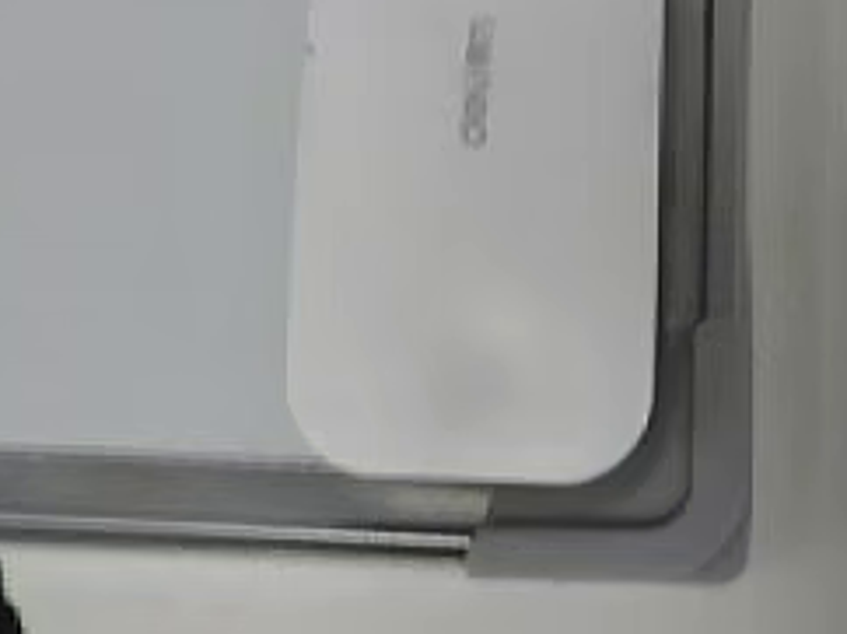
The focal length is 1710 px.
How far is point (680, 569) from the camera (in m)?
0.29
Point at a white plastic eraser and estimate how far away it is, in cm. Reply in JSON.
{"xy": [481, 103], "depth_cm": 29.9}
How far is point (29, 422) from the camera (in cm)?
32.2
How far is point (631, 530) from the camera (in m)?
0.29
